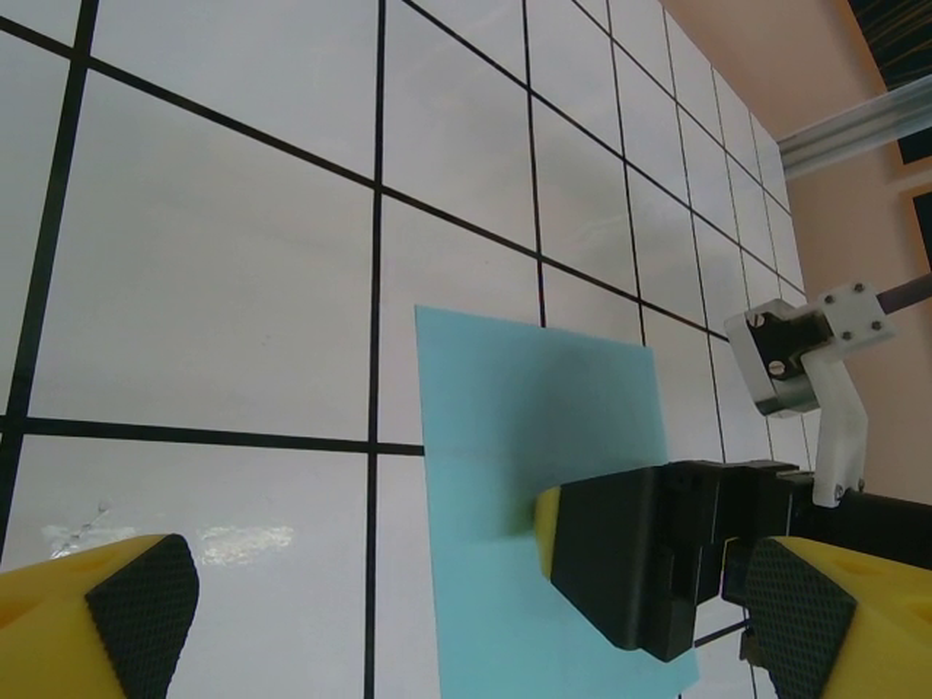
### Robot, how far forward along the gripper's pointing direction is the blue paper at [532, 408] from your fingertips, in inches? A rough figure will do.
6

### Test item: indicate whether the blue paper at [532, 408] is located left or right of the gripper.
right

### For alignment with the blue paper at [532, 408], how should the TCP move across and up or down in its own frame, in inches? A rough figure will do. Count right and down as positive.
1, 3

